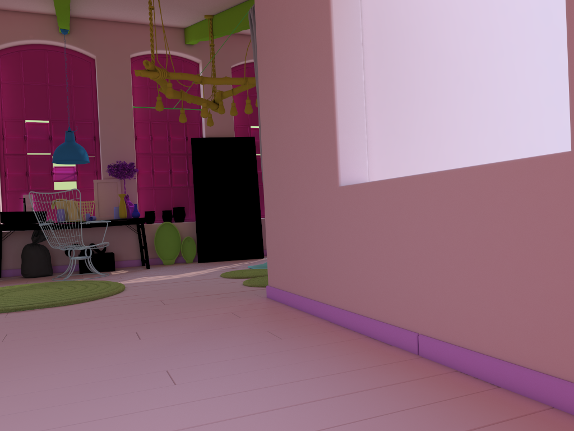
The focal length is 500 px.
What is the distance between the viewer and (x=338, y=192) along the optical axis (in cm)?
327

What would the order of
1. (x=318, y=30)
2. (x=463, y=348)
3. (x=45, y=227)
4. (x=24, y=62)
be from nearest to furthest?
1. (x=463, y=348)
2. (x=318, y=30)
3. (x=45, y=227)
4. (x=24, y=62)

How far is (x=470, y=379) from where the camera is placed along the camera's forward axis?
218 cm

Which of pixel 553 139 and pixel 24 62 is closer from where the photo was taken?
pixel 553 139

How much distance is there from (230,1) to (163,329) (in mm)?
4124

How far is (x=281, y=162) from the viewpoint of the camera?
13.6 feet

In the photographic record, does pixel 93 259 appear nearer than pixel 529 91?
No

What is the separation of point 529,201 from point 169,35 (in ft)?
26.5

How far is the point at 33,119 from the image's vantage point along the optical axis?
26.4 feet

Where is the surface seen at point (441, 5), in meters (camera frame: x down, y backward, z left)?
(-1.61, -3.71, -1.16)

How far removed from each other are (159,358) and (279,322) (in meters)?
1.01

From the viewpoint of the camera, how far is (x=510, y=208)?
198 cm

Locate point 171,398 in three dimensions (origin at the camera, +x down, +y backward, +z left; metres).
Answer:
(0.75, -2.11, 0.49)

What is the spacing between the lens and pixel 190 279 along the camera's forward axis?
20.3 feet

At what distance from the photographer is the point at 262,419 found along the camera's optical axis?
72.9 inches

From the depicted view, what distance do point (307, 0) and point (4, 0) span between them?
17.2 ft

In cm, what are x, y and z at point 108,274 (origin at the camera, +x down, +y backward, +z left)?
(77, -719, 258)

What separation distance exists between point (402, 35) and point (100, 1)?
4548 millimetres

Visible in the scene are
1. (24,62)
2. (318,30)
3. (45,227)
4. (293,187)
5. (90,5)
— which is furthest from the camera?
(24,62)

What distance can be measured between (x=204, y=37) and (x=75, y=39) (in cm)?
227

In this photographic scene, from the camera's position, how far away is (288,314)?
376 cm

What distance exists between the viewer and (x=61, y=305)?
4.66 m
